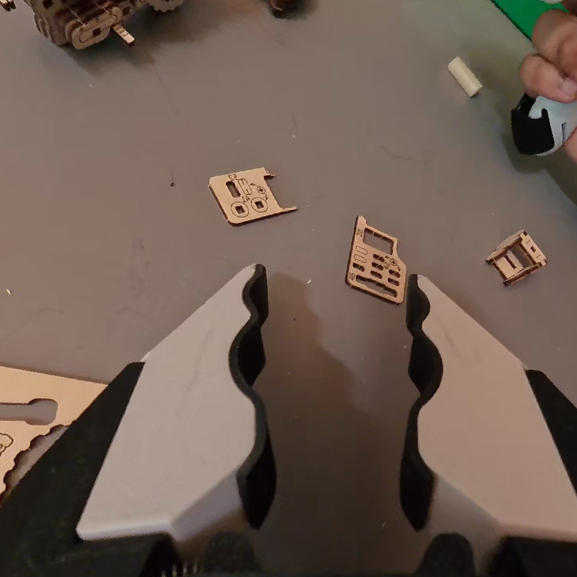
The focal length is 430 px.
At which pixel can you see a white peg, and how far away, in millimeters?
(465, 76), 275 millimeters

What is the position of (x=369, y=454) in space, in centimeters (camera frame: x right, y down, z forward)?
(3.2, 6.3, 15.5)

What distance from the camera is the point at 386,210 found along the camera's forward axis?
21.0 cm

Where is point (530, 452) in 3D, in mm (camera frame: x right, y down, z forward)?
(42, 28, 67)

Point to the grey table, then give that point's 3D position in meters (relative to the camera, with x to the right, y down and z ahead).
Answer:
(1, 138), at (-0.092, -0.049, 0.160)

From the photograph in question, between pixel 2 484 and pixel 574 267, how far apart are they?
11.47 inches

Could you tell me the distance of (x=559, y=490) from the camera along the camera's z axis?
2.37 inches

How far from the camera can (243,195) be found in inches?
7.11

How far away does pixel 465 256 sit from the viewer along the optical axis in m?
0.217

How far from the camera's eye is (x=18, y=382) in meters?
0.128

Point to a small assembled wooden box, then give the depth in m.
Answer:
[516, 257], 0.229 m

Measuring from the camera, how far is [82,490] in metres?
0.070

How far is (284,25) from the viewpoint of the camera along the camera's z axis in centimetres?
23.8

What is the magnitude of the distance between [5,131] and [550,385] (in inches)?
7.16

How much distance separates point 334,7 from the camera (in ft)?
0.858
